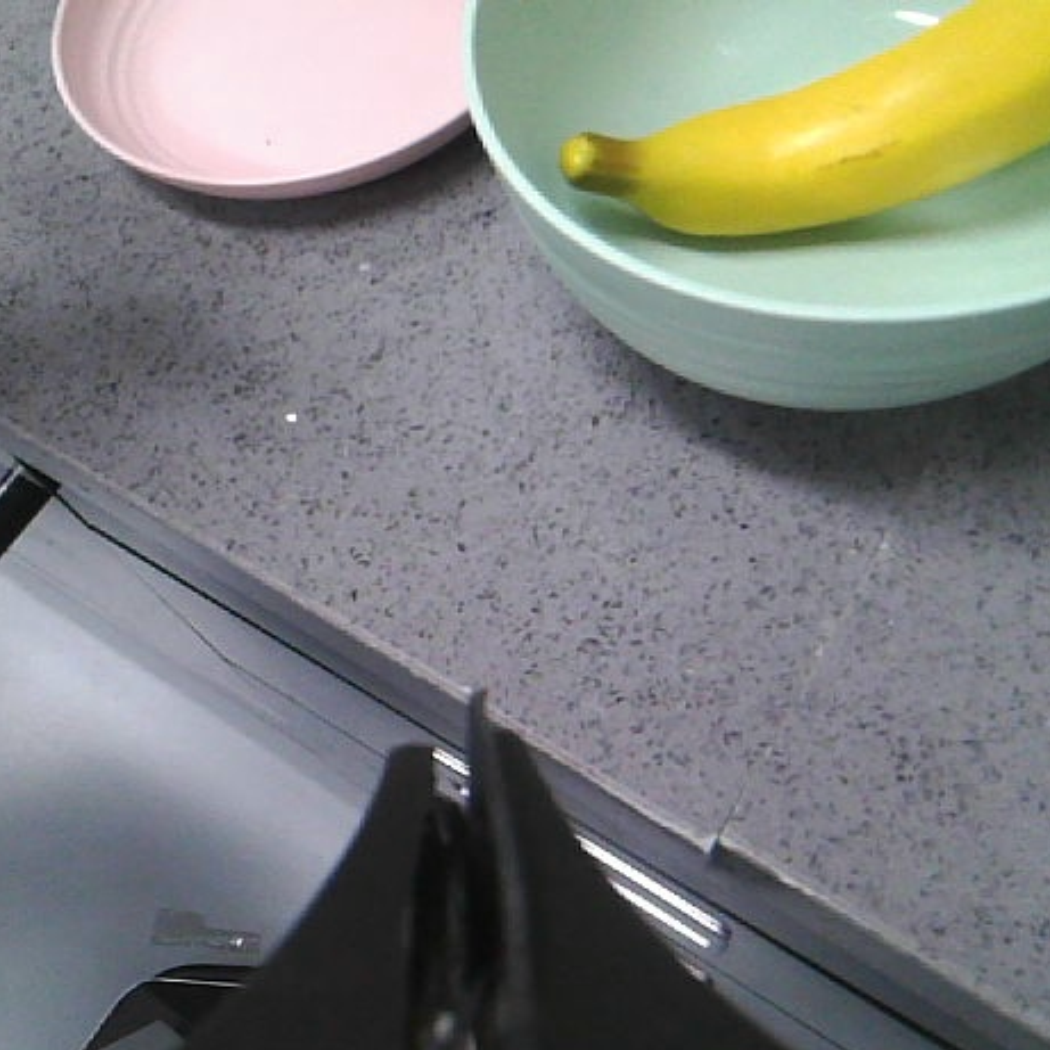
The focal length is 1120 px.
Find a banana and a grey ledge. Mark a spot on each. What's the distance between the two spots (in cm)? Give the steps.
Banana: pixel (855, 142), depth ≈ 30.5 cm
Grey ledge: pixel (60, 752), depth ≈ 127.5 cm
Difference across the image ≈ 65.2 cm
Depth difference = 127.5 - 30.5 = 97.0 cm
Straight-line distance = √(difference across the image² + depth difference²) = √(65.2² + 97.0²) = 116.9 cm
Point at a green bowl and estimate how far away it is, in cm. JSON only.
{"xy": [811, 320], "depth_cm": 22.9}
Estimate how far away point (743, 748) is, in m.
0.287
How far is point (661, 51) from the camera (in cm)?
34.5
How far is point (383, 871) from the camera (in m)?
0.086
